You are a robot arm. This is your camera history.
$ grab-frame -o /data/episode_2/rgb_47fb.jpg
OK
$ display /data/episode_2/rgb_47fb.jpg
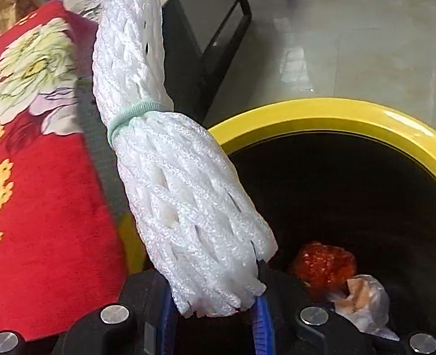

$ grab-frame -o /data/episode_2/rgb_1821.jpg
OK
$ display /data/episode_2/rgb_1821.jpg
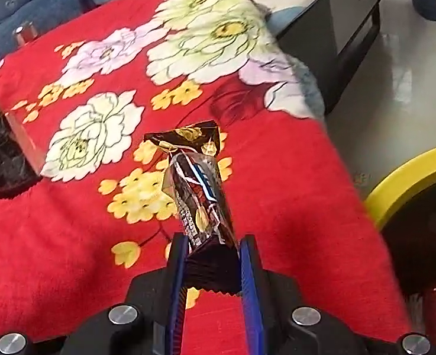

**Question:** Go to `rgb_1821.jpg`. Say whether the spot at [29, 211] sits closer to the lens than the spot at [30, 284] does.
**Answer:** no

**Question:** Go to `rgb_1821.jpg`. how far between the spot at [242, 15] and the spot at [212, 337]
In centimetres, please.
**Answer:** 34.1 centimetres

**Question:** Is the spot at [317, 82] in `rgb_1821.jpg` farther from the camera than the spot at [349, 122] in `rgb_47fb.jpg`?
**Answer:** yes

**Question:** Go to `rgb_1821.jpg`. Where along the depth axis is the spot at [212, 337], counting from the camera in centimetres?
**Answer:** 15.8 centimetres

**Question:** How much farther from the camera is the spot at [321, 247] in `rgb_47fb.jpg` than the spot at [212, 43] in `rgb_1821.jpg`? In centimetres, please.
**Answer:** 5.3 centimetres

